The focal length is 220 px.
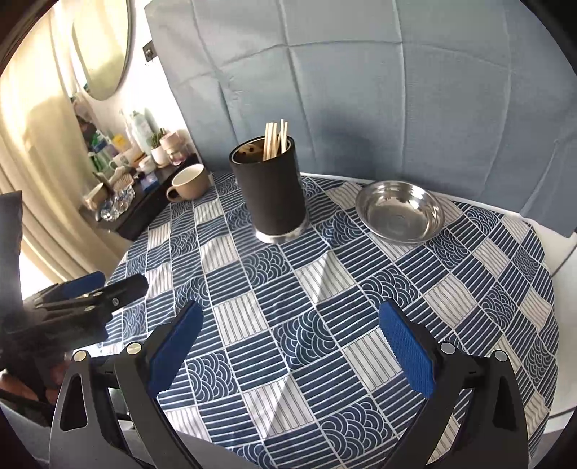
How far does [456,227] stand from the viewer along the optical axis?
0.344 metres

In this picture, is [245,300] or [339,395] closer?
[339,395]

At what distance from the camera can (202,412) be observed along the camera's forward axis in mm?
222

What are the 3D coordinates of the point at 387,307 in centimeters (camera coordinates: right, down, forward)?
(5.2, 3.6, 10.4)

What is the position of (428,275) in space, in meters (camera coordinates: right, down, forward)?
(0.223, 0.057, 0.300)

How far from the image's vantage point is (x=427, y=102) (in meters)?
0.275

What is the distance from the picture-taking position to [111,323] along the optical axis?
1.116 feet

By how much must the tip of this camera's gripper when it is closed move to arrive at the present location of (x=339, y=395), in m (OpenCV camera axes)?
(0.062, 0.157, 0.092)

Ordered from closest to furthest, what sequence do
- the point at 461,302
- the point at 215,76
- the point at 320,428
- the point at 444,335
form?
the point at 320,428
the point at 444,335
the point at 461,302
the point at 215,76

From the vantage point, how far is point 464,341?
21.6cm

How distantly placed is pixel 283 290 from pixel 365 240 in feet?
0.546

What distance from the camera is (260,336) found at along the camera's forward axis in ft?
0.969

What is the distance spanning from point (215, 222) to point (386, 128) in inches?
16.16

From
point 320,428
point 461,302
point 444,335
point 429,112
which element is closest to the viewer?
point 320,428

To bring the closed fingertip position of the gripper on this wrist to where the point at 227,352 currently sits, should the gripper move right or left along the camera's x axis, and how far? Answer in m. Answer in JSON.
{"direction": "left", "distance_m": 0.090}

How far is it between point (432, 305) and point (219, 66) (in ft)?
2.029

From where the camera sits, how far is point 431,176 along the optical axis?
1.257 ft

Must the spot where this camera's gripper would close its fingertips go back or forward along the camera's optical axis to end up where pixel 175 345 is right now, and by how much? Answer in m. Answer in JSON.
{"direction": "back", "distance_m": 0.049}

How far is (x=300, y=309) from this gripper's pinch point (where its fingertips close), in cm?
19.7

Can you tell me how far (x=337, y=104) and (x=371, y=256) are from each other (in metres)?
0.287

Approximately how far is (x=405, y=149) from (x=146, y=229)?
655mm

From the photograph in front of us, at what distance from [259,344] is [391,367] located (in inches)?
7.23

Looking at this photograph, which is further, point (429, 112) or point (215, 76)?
point (215, 76)

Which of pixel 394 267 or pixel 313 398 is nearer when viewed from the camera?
pixel 313 398

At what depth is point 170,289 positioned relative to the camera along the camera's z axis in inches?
14.89

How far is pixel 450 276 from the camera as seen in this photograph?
28.9 cm

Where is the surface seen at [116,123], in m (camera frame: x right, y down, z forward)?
(-0.686, -0.464, 0.595)
